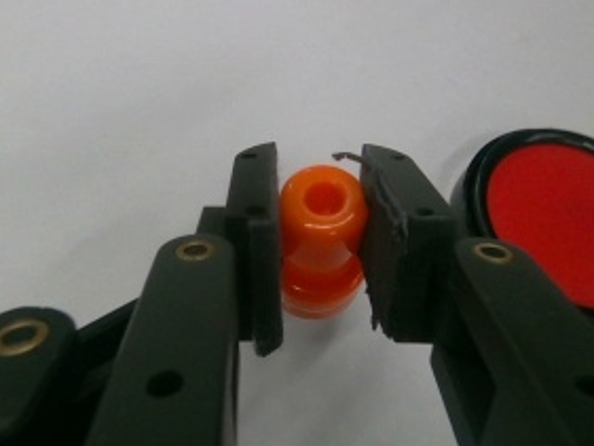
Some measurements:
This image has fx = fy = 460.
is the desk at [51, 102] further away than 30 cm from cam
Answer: No
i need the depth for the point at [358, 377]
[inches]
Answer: 4.7 in
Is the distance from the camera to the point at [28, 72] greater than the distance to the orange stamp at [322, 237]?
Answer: Yes
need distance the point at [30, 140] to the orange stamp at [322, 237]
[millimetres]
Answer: 101 mm
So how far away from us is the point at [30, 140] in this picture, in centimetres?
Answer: 14.0 cm
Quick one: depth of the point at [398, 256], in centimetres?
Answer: 8.4 cm
